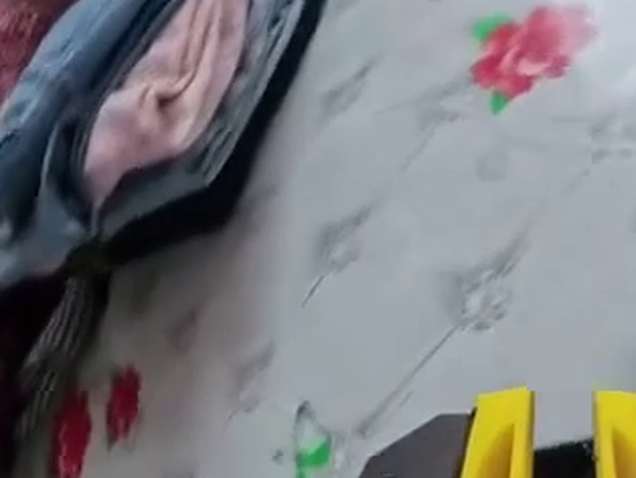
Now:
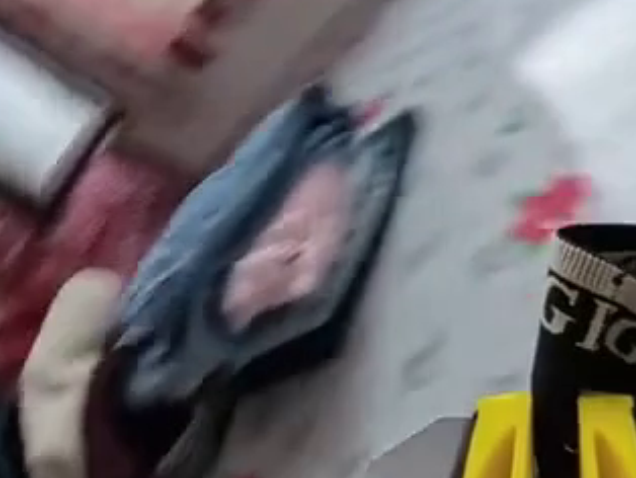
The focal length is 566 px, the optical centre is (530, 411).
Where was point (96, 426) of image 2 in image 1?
out of view
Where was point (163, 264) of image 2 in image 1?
[14, 113]
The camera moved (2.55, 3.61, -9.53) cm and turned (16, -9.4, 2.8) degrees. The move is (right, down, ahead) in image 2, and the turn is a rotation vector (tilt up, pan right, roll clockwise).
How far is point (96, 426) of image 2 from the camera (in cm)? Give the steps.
Same point in image 1: out of view, so can't triangulate
Estimated depth ≈ 59.4 cm
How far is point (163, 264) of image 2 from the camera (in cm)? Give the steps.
Same point in image 1: (14, 113)
Lens distortion: too large to triangulate
Estimated depth ≈ 51.5 cm
